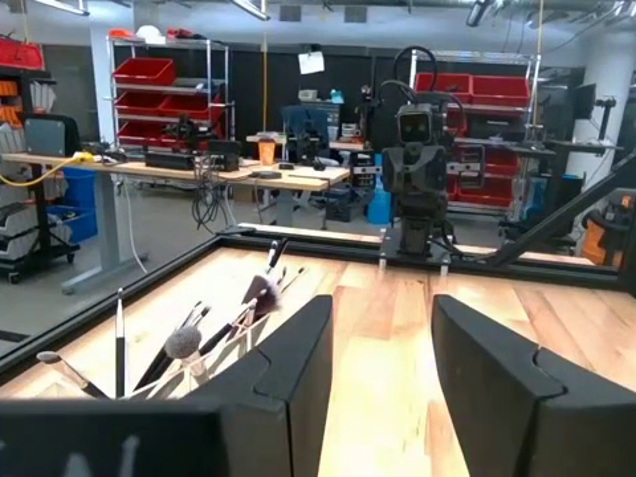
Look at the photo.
In three-dimensional space, how far apart are the brushes at column 182, row 345 and pixel column 588, row 273 in millimetres? A rough figure will do. Answer in a sentence.
It comes to 705mm.
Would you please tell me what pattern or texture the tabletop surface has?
It has a wood-grain pattern made up of joined strips in lighter and darker tones.
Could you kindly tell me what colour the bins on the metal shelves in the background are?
The bins on the metal shelves are red.
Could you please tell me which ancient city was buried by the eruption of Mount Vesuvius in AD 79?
Pompeii was buried by that eruption, along with nearby towns such as Herculaneum.
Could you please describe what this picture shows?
A gripper's dark jaws reach over a wooden tabletop with a holder of makeup-style brushes on the left, while another robot arm and a workshop with desks and shelves of bins appear behind.
